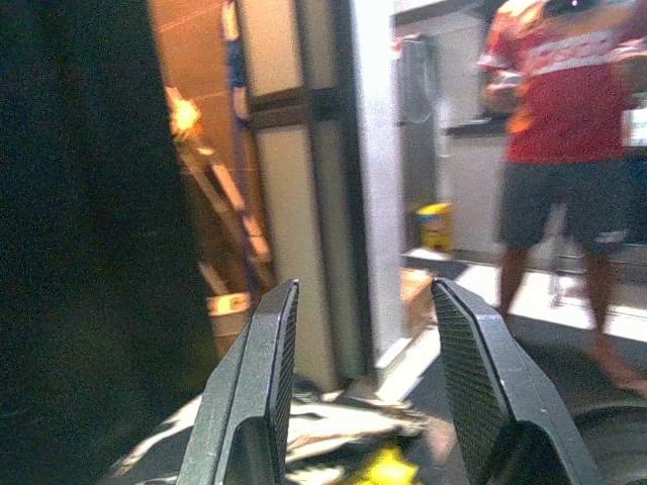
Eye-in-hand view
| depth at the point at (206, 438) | 0.065 m. |
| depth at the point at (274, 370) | 0.076 m. |
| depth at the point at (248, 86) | 1.175 m. |
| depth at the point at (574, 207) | 1.197 m. |
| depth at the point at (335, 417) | 0.366 m. |
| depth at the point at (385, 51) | 1.181 m. |
